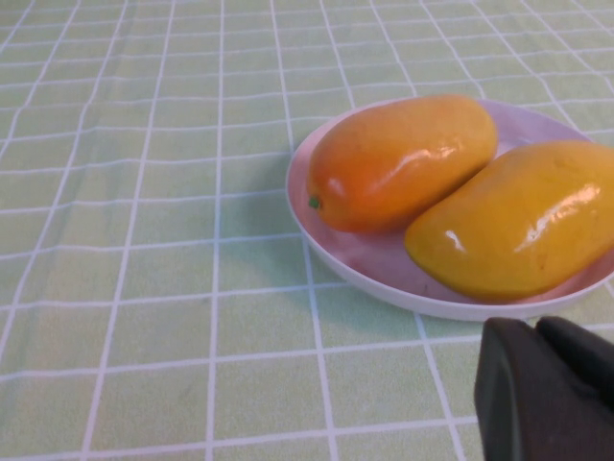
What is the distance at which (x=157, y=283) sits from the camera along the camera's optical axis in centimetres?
29.3

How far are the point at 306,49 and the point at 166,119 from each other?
0.147m

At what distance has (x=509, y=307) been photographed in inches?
9.81

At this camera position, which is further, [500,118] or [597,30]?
[597,30]

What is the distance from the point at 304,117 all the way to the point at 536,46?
21.7cm

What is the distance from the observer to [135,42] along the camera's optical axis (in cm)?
50.7

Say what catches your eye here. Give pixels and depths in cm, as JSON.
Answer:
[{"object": "pink plate", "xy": [365, 260], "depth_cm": 29.9}]

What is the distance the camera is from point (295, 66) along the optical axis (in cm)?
46.6

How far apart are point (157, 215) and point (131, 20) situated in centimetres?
29.4

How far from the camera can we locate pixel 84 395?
24.7 cm

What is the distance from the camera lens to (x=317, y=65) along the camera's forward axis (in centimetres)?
46.6

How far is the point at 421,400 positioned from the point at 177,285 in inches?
5.13

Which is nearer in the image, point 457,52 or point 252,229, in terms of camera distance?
point 252,229

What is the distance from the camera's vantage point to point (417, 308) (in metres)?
0.262

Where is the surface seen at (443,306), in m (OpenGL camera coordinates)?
(0.061, -0.030, -0.253)

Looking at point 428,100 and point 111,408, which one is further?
point 428,100

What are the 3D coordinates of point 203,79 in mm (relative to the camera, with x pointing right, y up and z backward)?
(-78, 125, -455)

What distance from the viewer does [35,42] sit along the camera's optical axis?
51.2 centimetres
